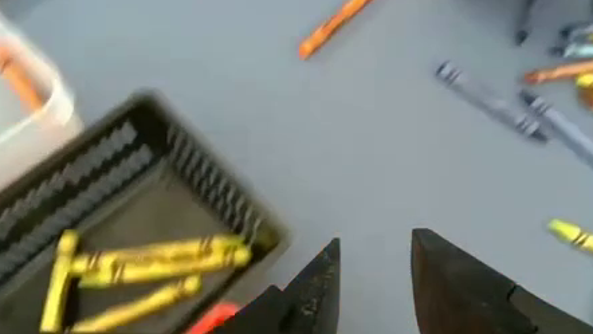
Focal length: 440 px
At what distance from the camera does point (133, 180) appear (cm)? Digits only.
26.4
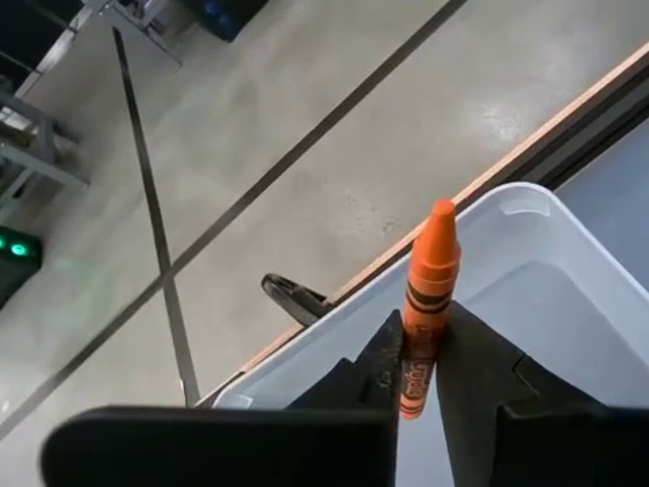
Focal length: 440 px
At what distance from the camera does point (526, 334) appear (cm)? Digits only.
20.6
